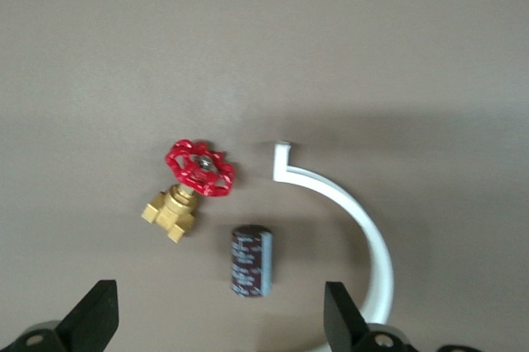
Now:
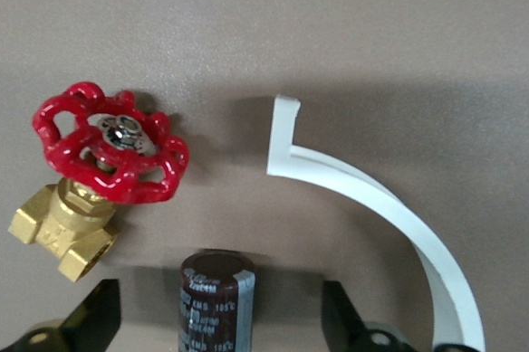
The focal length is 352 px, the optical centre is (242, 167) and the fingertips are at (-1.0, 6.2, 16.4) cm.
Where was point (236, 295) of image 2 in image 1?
[261, 243]
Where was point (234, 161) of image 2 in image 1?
[257, 175]
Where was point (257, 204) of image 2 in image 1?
[271, 197]
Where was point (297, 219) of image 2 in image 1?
[293, 205]
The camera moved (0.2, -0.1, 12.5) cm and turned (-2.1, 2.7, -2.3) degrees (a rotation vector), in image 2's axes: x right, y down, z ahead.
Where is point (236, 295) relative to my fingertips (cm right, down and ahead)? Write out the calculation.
Match in image 1: (261, 243)
Lens distortion: small
Corrected for the turn = (261, 243) rotated by (2.1, -2.7, 2.3) degrees = (242, 230)
Shift in y = 230 - 295 = -65 px
Pixels from centre = 230 - 167 = 63 px
Depth = (focal length × move down - pixels from centre × move ahead) / shift = (352 × (-0.1) - 63 × 12.5) / (-65) = (-35.2 - 787.5) / (-65) = -822.7 / (-65) = 12.7 cm
Right of the camera = (x - centre x) × depth / focal length = (236 - 242) × 12.7 / 352 = -0.2 cm
Down from the camera = (y - centre y) × depth / focal length = (295 - 167) × 12.7 / 352 = 4.6 cm
Offset = (right, down, depth) - fingertips = (-0.2, 4.6, 12.7) - (-1.0, 6.2, 16.4) = (0.8, -1.6, -3.7) cm
Is that point where the fingertips would close? no
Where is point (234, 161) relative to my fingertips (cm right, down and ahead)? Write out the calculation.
Match in image 1: (257, 175)
Lens distortion: small
Corrected for the turn = (257, 175) rotated by (2.1, -2.7, 2.3) degrees = (240, 162)
Shift in x = 240 - 234 = 6 px, too small to triangulate
Depth ≈ 14.5 cm
Right of the camera = (x - centre x) × depth / focal length = (234 - 242) × 14.5 / 352 = -0.3 cm
Down from the camera = (y - centre y) × depth / focal length = (161 - 167) × 14.5 / 352 = -0.2 cm
Offset = (right, down, depth) - fingertips = (-0.3, -0.2, 14.5) - (-1.0, 6.2, 16.4) = (0.7, -6.4, -1.9) cm
Is that point where the fingertips would close? no
